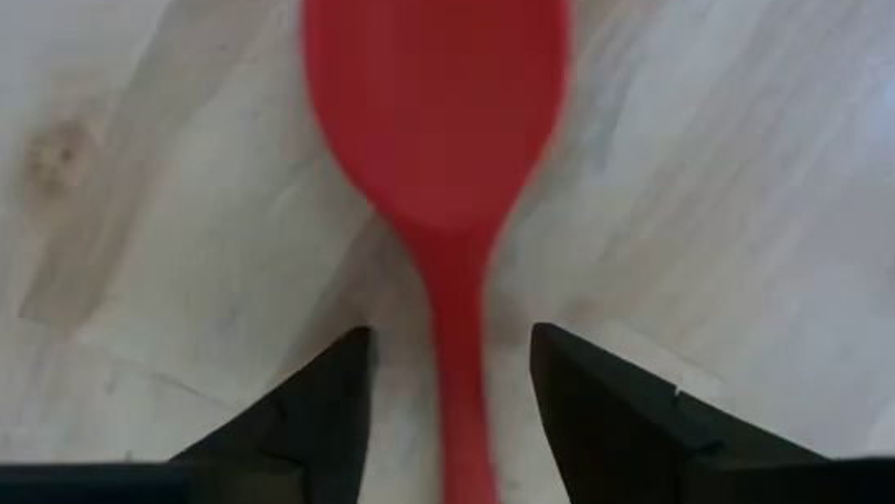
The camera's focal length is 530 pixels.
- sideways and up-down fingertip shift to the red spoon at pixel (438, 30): 0.1 in to the left / 2.4 in up
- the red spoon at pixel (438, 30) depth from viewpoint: 3.5 in
